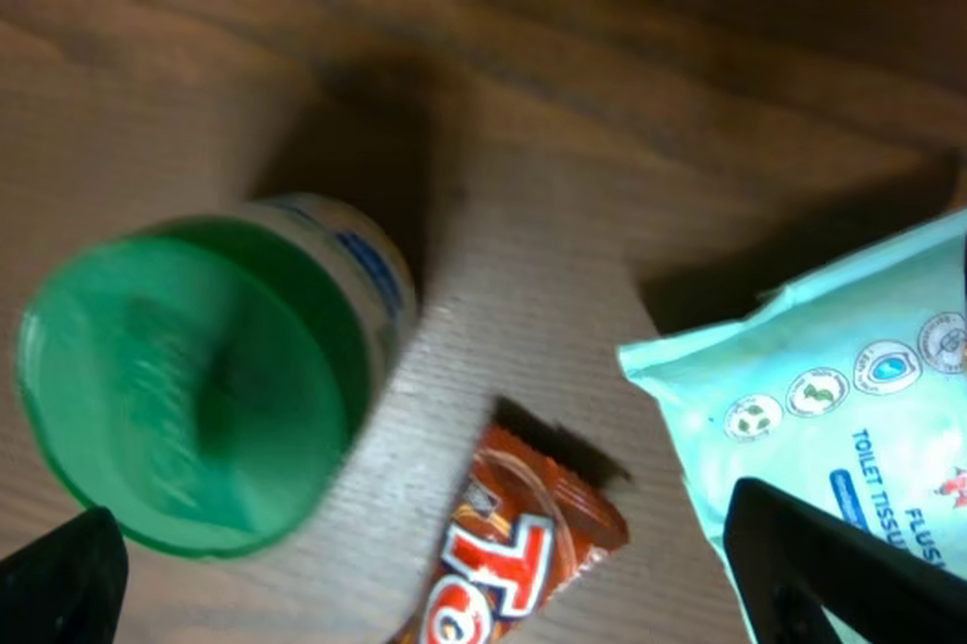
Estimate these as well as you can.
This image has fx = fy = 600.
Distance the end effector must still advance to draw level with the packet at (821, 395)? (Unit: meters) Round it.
0.05 meters.

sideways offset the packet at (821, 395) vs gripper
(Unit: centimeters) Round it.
10 centimeters to the right.

